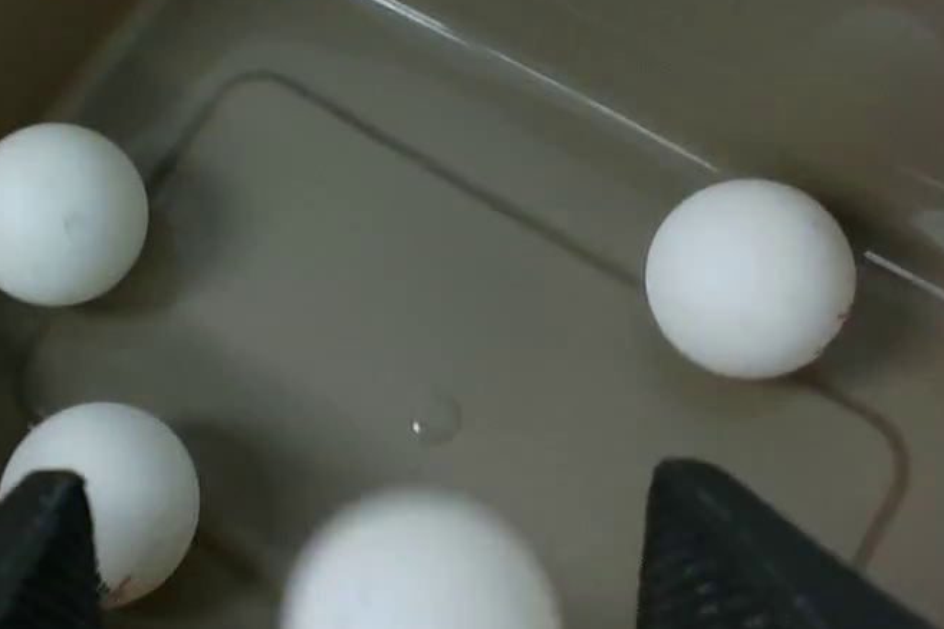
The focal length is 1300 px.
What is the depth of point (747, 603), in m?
0.09
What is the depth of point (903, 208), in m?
0.28
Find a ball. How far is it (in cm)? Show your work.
Pixel: (747, 269)
Edges: (668, 217), (831, 339)
Size in the image = sqrt((831 - 668)^2 + (339 - 217)^2) = 204 px
True size: about 3.9 cm
Depth = focal length * true size / size in the image = 1300 * 3.9 / 204 = 24.9 cm
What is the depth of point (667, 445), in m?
0.27
